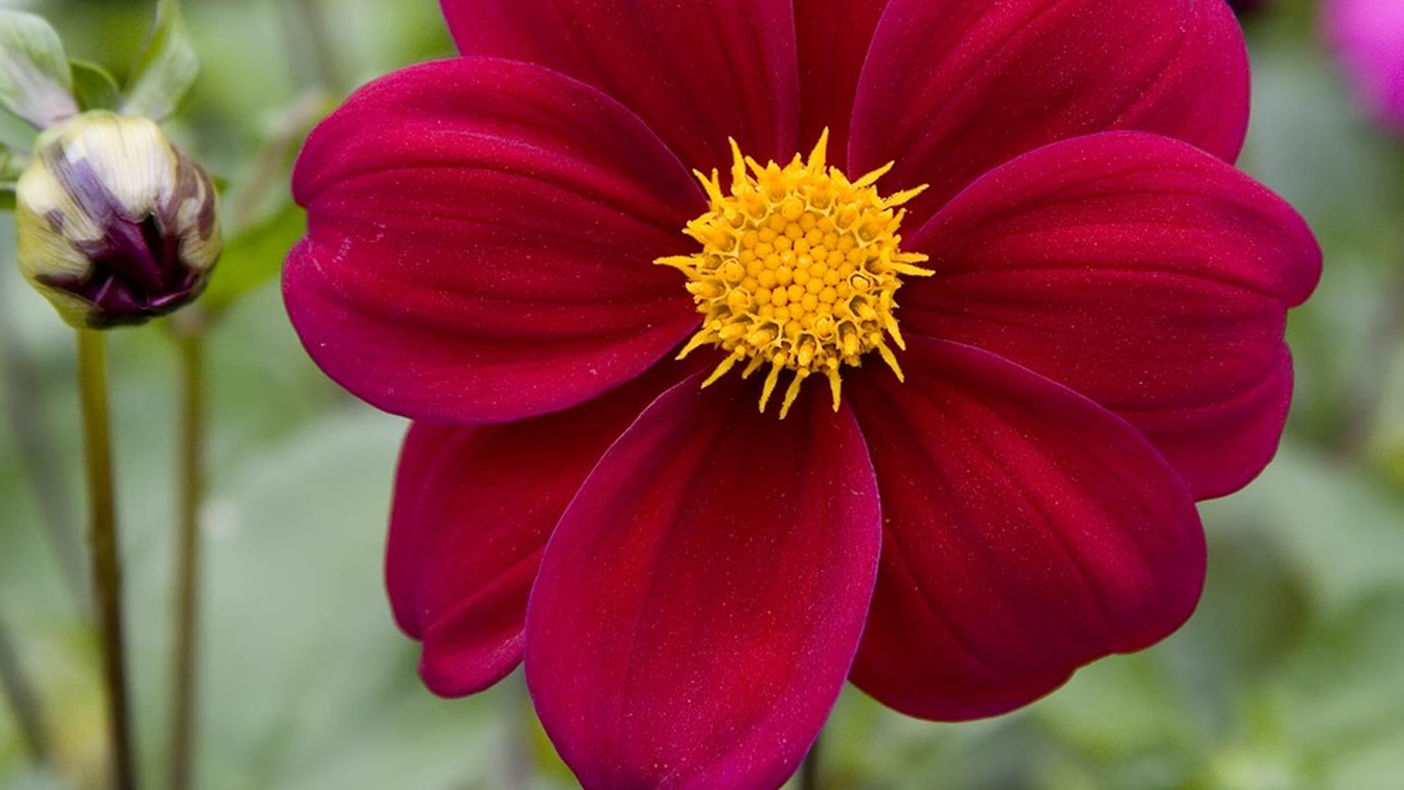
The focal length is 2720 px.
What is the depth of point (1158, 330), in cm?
19.1
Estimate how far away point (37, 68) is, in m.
0.203
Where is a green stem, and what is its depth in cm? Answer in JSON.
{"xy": [106, 554], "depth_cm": 21.3}
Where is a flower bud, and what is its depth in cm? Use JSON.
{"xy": [113, 221], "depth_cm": 18.8}
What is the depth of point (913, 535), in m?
0.197
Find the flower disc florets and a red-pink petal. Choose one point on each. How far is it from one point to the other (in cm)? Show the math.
Flower disc florets: pixel (797, 269), depth ≈ 20.0 cm
Red-pink petal: pixel (486, 245), depth ≈ 19.4 cm
Gap in the image plane ≈ 2.2 cm
Depth gap = 20.0 − 19.4 = 0.6 cm
Distance = √(gap in the image plane² + depth gap²) = √(2.2² + 0.6²) = 2.3 cm
